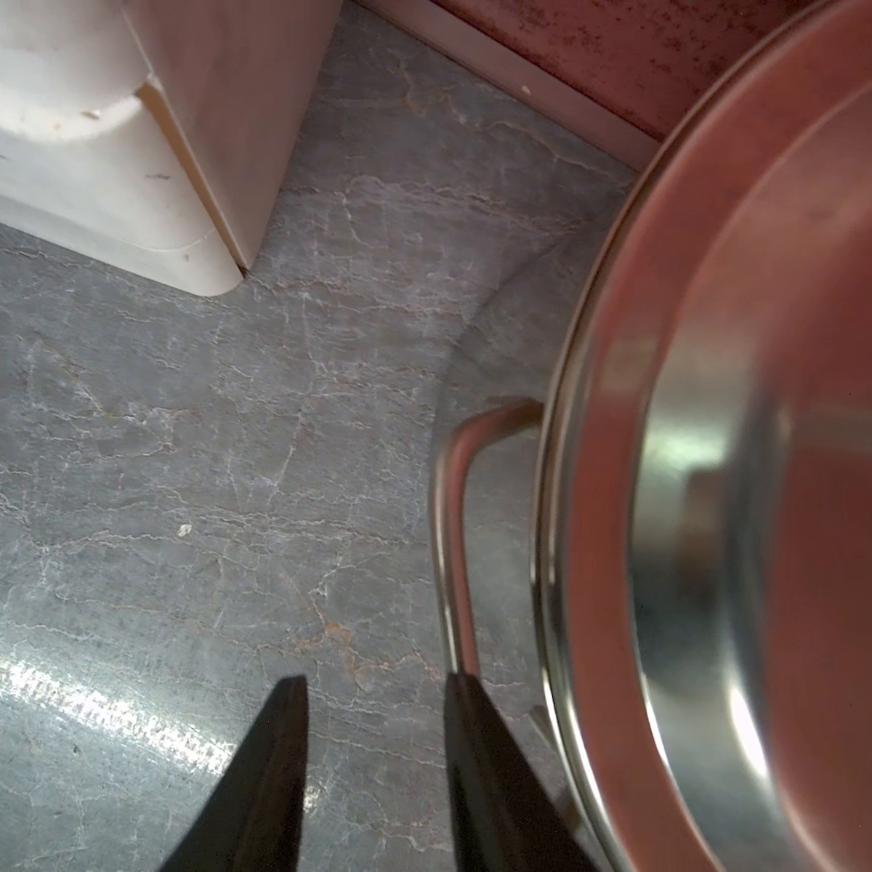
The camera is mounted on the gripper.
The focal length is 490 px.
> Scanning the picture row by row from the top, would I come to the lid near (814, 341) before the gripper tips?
yes
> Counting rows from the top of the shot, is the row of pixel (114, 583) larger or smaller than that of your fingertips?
smaller
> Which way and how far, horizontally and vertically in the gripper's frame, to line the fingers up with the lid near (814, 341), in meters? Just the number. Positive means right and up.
0.093, 0.057
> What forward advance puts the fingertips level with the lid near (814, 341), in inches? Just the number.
1.5
